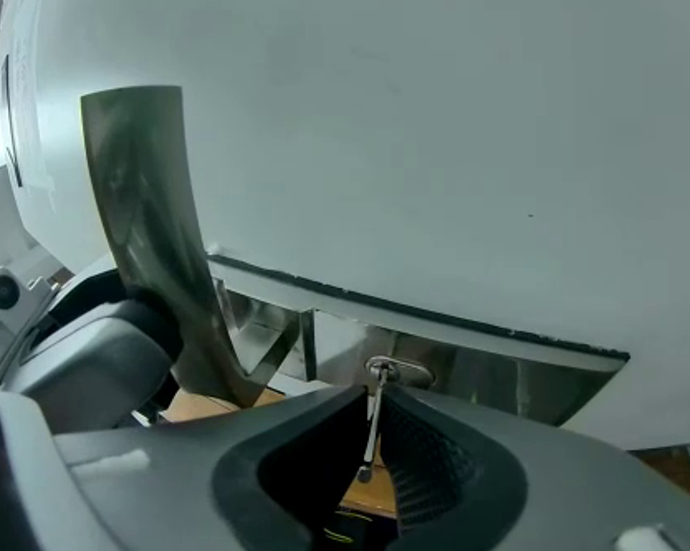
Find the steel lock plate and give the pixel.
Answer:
(495, 373)

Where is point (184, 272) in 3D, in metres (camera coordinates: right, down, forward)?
(-0.048, -0.001, 0.070)

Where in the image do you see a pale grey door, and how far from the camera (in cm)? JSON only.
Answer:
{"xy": [512, 100], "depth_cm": 6.3}

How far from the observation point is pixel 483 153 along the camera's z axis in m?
0.076

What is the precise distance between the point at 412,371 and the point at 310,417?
7.4cm

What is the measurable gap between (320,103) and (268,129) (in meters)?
0.027

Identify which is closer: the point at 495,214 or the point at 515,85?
the point at 515,85

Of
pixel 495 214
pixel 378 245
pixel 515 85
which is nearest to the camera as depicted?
pixel 515 85

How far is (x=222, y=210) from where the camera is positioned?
0.132m

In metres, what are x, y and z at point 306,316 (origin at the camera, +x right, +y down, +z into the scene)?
(-0.020, 0.021, 0.127)

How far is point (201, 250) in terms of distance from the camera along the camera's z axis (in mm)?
76

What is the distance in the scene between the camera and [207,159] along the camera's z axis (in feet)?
0.389

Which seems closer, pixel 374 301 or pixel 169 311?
pixel 169 311

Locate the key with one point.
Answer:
(373, 427)

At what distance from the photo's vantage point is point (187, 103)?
10.5 cm

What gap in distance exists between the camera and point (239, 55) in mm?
86

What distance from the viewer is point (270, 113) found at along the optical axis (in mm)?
96

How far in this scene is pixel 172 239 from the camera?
0.209ft

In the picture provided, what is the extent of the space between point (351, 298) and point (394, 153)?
0.231 feet

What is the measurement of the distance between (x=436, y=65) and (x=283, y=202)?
0.280 ft
